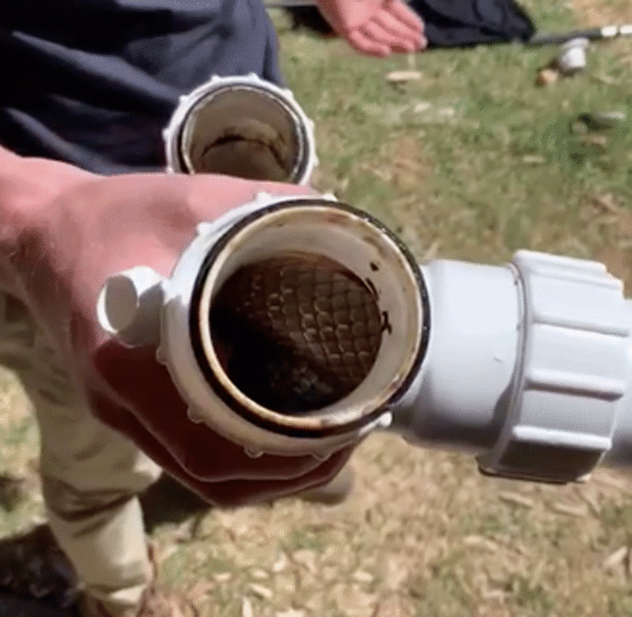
camera depth of the white pvc pipe fitting at (254, 247): 24.5 inches
the black rubber gasket at (222, 390)_width: 3.1 inches
dist the white pipe fitting in background at (241, 132) to the black rubber gasket at (222, 390): 14.0 inches
the black rubber gasket at (222, 390) camera range: 23.3 inches
